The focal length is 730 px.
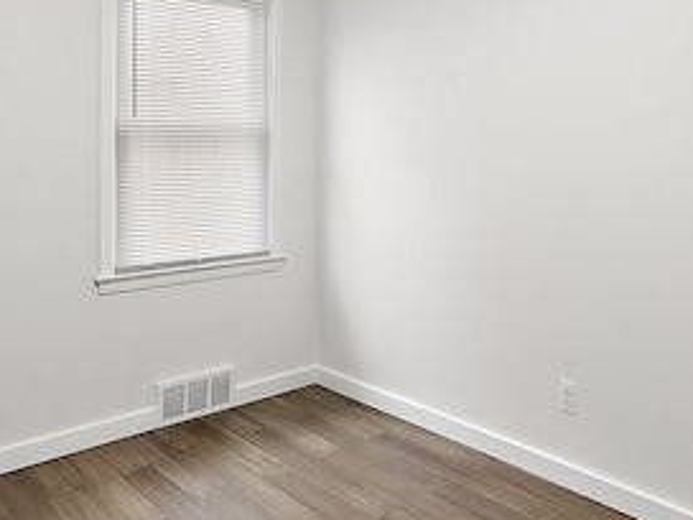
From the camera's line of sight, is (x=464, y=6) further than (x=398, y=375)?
No

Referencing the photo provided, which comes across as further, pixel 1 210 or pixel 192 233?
pixel 192 233

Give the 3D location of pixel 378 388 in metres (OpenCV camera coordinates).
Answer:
(0.19, 0.65, 3.99)

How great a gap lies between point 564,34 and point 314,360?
240 centimetres

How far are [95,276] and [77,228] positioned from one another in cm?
24

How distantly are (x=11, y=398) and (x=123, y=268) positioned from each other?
69 centimetres

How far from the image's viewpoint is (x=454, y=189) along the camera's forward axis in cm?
341

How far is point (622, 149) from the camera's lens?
8.81 feet

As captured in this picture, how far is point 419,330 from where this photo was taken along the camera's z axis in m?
3.71

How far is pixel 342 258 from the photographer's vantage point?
163 inches

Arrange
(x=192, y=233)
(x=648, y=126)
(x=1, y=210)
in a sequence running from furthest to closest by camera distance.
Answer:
(x=192, y=233) > (x=1, y=210) > (x=648, y=126)

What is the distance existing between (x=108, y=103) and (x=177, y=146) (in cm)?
42

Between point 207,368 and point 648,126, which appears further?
point 207,368

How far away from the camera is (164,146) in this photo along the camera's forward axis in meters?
3.66

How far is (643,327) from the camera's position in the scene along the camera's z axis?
8.97ft

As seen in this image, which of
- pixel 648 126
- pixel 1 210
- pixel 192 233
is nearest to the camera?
pixel 648 126

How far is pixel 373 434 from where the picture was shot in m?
3.66

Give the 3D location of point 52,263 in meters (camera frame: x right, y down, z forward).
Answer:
(-1.27, -0.01, 3.36)

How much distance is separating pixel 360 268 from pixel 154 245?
1.08m

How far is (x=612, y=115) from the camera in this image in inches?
106

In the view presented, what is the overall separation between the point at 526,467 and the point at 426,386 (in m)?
0.66

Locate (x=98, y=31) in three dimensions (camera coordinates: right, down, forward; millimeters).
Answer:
(-1124, -1053, 3319)

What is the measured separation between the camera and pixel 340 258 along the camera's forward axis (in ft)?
13.6
